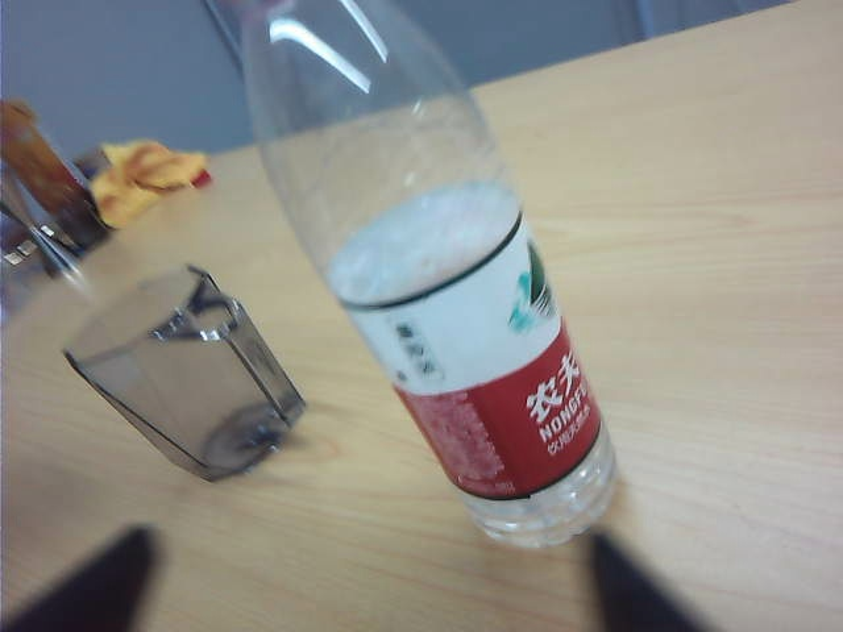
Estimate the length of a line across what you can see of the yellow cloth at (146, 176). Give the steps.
True size ≈ 10.5 cm
Opposite edges: (126, 143), (159, 197)
Apparent size = √((159 − 126)² + (197 − 143)²) = 63 px
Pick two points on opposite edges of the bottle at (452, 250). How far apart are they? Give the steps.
True size ≈ 5.7 cm
Opposite edges: (341, 303), (524, 217)
Apparent size = √((524 − 341)² + (303 − 217)²) = 202 px
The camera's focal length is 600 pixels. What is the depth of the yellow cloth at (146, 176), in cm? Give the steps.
Distance = focal length × true size ÷ apparent size = 600 × 10.5 ÷ 63 = 100.0 cm
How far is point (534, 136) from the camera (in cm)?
55.8
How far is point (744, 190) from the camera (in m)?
0.35
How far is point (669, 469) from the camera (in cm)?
23.4
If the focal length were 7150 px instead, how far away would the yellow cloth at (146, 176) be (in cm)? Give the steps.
Distance = focal length × true size ÷ apparent size = 7150 × 10.5 ÷ 63 = 1191.7 cm
